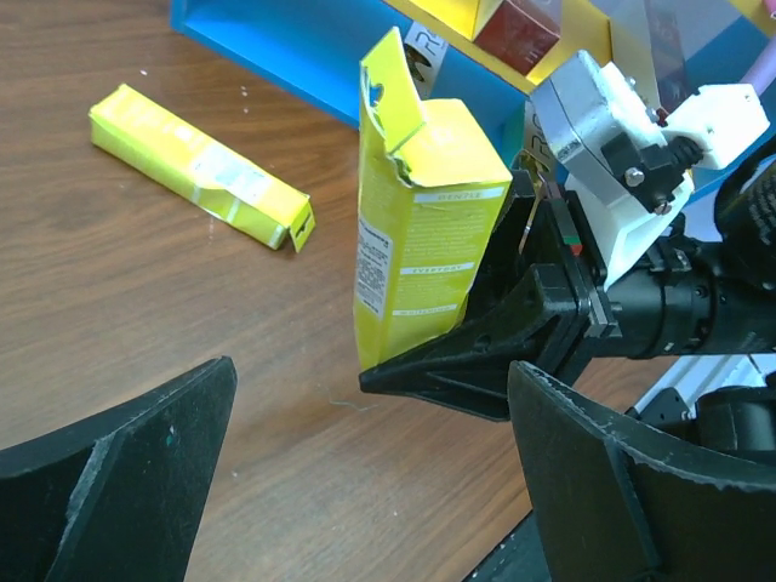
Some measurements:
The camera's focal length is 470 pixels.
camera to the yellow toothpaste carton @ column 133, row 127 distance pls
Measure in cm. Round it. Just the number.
34

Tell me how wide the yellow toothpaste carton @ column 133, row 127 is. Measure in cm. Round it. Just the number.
5

